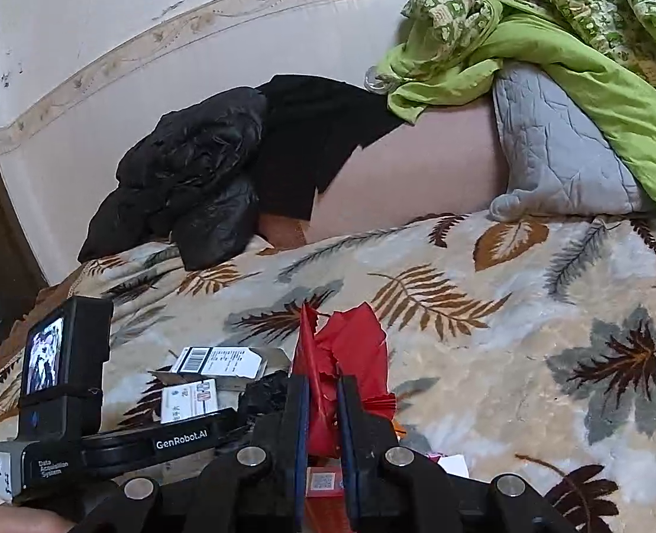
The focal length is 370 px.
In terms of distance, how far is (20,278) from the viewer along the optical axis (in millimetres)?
881

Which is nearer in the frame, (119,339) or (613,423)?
(613,423)

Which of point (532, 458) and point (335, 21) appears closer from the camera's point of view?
point (532, 458)

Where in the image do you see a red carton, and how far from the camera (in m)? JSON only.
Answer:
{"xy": [324, 509], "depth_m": 0.160}

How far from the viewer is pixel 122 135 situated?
2.877 feet

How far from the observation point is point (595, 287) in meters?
0.329

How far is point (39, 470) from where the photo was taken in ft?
0.330

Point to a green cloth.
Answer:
(590, 36)

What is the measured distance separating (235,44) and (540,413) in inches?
38.12

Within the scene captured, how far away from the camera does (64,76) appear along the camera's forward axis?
78.1 cm

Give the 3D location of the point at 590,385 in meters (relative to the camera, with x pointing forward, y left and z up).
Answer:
(0.223, -0.211, -0.090)

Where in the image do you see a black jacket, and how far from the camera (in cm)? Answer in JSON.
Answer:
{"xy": [194, 178], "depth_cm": 63.1}

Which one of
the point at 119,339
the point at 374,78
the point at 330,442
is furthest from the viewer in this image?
the point at 374,78

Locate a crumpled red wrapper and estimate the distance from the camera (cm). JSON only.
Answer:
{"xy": [348, 349], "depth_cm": 15.4}

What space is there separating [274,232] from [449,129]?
386mm

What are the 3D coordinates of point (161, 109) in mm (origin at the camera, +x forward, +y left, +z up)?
(852, 447, 437)

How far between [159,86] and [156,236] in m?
0.466

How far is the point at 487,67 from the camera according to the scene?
56.4 centimetres

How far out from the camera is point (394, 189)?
2.082ft

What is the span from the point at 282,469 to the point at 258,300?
420 mm

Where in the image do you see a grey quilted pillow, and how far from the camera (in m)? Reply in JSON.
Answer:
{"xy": [555, 154], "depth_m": 0.458}

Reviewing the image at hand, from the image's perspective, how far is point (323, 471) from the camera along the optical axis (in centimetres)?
17.2
